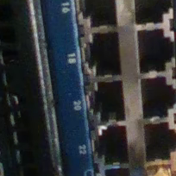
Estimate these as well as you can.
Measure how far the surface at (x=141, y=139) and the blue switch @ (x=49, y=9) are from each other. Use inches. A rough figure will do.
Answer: 2
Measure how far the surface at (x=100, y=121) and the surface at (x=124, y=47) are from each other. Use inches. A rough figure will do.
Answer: 1
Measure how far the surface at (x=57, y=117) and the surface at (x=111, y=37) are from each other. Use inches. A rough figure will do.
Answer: 1
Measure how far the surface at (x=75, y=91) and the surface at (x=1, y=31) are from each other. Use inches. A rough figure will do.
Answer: 1
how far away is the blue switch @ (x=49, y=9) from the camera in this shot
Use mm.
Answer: 146
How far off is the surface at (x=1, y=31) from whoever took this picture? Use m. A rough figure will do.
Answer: 0.14
